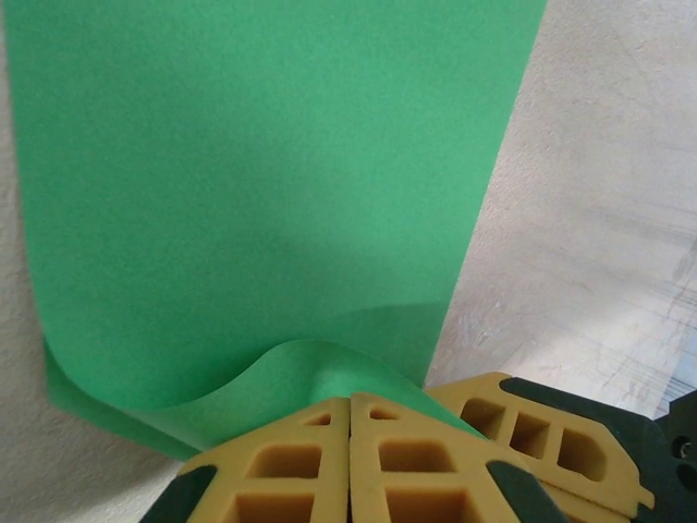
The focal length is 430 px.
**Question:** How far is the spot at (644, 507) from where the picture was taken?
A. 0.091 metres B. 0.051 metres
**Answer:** A. 0.091 metres

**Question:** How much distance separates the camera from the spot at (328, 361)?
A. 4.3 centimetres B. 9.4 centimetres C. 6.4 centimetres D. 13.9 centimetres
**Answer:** B. 9.4 centimetres

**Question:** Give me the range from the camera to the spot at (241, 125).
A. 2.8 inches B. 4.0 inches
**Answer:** A. 2.8 inches

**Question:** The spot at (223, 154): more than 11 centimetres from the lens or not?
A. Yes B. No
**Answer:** B. No

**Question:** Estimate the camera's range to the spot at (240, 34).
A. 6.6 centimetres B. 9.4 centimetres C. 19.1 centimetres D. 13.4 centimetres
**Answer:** A. 6.6 centimetres

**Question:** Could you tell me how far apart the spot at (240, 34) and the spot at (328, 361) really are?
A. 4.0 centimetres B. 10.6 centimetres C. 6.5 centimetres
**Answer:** C. 6.5 centimetres

